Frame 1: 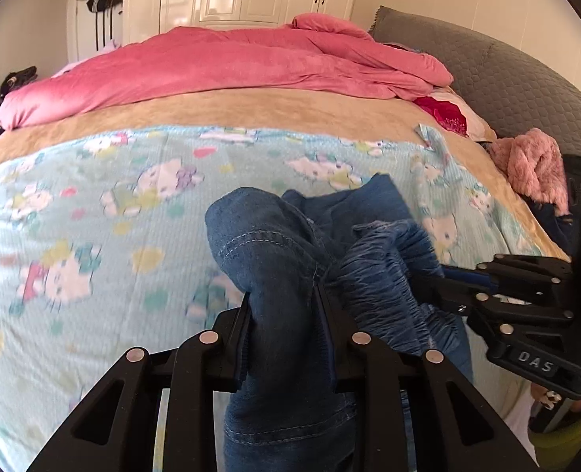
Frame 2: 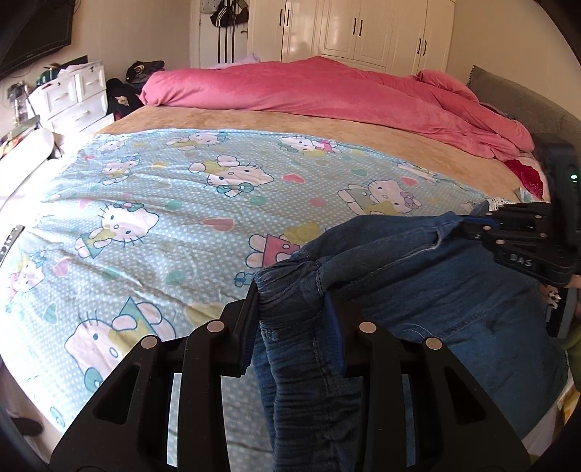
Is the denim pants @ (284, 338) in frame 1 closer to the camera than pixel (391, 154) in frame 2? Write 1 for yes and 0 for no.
1
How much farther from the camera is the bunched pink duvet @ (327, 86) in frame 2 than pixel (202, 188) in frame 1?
30.6 centimeters
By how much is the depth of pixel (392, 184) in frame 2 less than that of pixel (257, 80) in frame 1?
23.2 centimeters
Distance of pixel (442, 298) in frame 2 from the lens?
about 15.2 centimeters
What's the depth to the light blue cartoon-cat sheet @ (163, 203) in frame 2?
about 25.9 centimeters
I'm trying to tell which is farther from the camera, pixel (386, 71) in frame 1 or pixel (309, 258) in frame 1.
pixel (386, 71) in frame 1
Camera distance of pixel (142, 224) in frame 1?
about 22.0 centimeters
